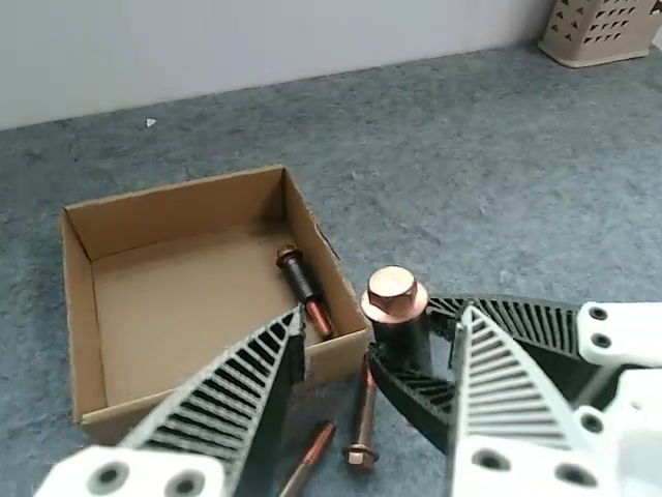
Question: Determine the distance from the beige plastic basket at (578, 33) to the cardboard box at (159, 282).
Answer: 54.9 cm.

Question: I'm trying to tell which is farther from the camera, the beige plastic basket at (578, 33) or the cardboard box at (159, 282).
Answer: The beige plastic basket.

